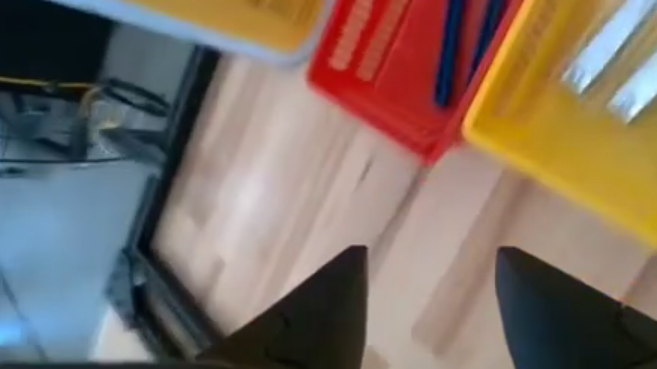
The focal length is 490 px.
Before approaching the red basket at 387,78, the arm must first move 1.3 centimetres left and 1.1 centimetres up.
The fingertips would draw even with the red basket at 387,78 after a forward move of 25.0 centimetres.
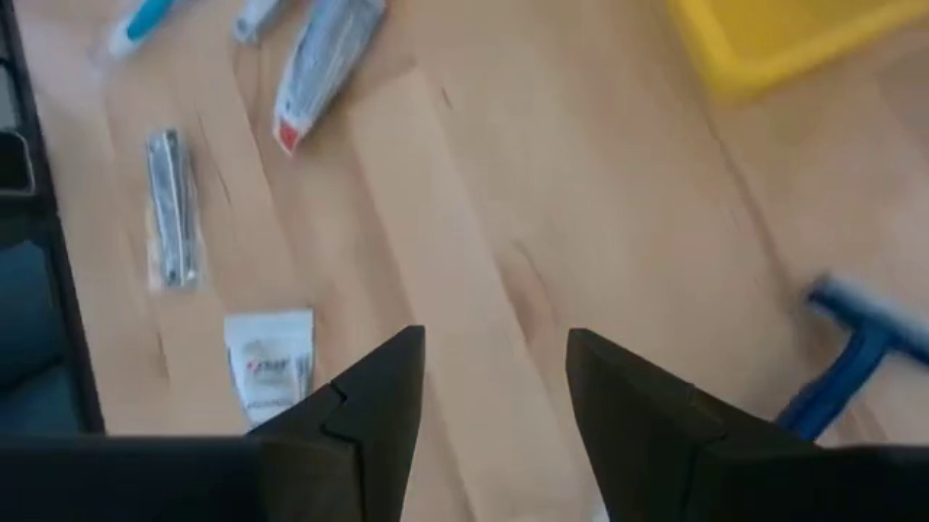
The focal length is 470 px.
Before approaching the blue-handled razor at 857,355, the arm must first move 11.1 centimetres right and 2.1 centimetres down.
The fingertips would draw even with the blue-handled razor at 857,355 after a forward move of 2.9 centimetres.
